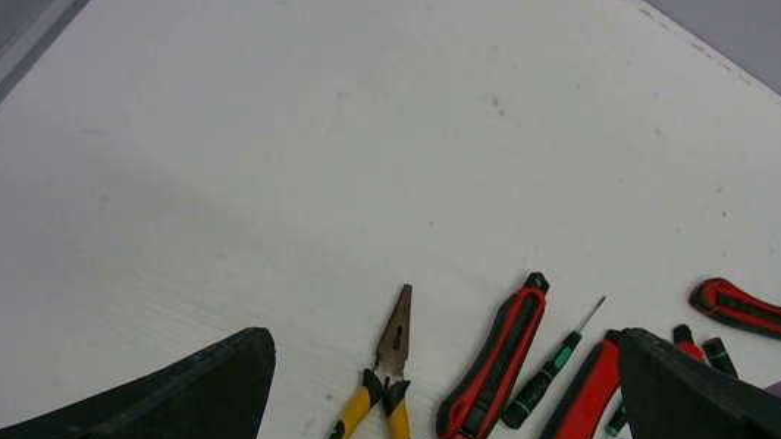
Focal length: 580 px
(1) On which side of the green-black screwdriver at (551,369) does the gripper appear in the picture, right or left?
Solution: left
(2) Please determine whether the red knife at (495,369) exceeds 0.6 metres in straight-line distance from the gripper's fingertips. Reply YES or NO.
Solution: NO
